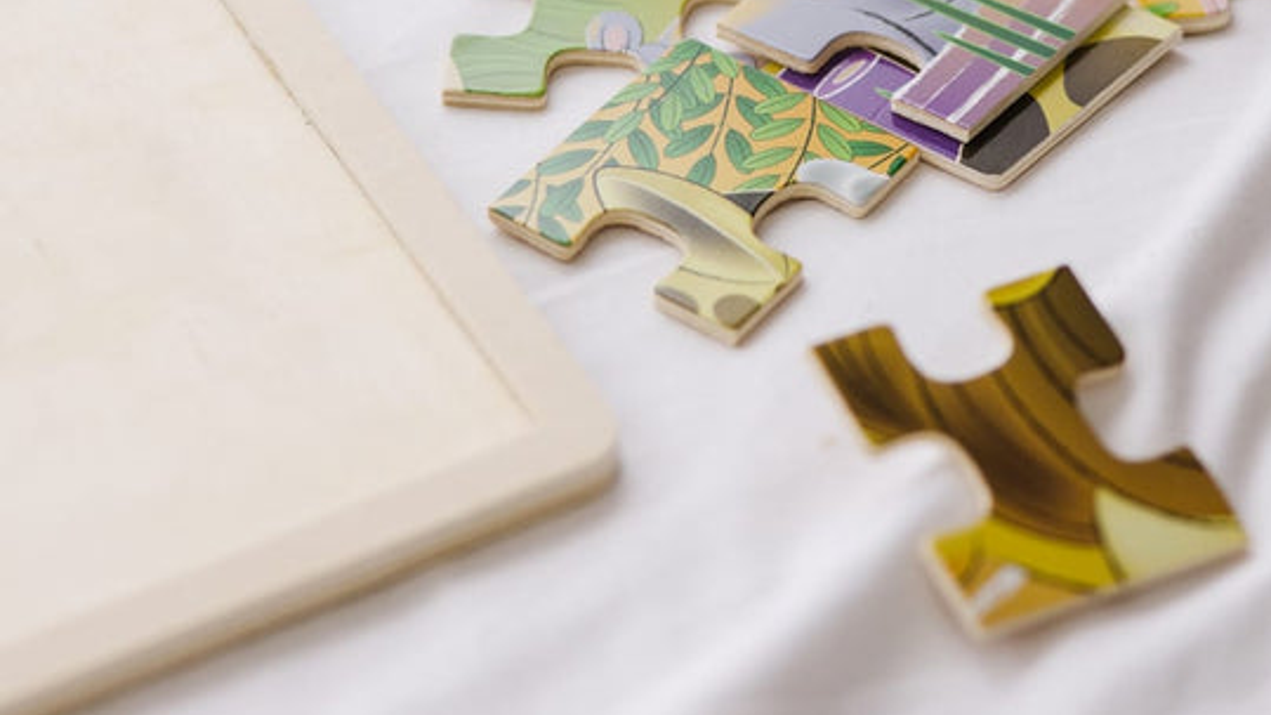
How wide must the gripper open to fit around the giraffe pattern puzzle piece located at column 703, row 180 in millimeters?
53 mm
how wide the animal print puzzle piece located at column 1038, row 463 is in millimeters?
65 mm
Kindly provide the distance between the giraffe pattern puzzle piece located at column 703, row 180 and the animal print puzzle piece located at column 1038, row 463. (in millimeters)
83 mm
